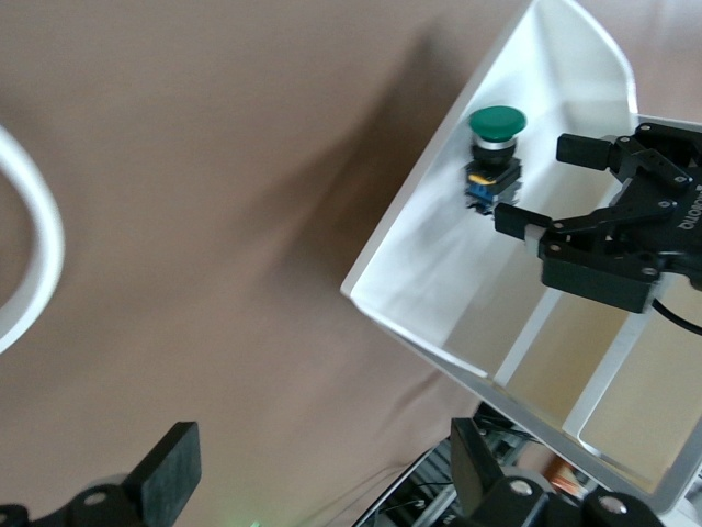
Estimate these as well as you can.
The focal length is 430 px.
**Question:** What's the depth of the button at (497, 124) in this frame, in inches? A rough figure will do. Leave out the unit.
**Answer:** 12

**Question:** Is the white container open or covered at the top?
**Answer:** The white container is open at the top.

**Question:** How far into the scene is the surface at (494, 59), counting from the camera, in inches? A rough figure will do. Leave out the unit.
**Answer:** 11

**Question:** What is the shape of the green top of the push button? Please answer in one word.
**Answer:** Round

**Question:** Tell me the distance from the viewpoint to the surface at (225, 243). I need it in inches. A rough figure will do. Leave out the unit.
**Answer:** 12

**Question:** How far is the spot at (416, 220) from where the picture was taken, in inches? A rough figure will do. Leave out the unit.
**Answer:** 12

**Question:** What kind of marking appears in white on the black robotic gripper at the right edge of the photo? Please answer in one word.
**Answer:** Lettering

